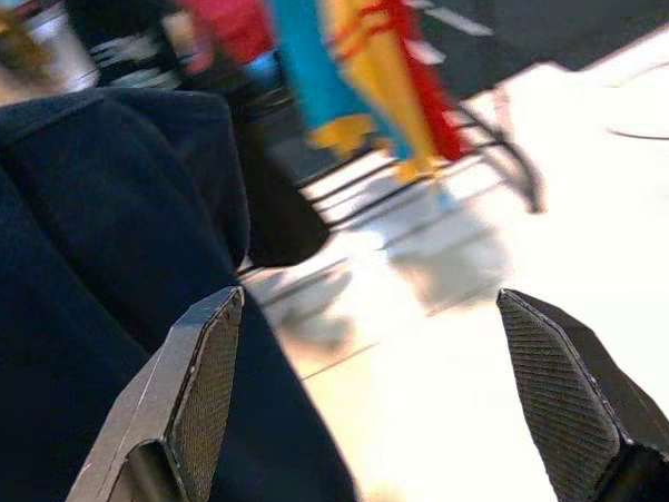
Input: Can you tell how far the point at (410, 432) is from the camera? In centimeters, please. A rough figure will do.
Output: roughly 79 cm
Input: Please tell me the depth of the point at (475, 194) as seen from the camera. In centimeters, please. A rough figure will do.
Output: roughly 109 cm
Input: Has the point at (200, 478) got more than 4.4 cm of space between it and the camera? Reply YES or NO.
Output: YES
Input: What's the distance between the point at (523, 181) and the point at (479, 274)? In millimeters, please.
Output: roughly 283 mm
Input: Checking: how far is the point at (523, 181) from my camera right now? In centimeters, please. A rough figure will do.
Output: roughly 106 cm
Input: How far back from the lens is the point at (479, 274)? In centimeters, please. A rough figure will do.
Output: roughly 94 cm
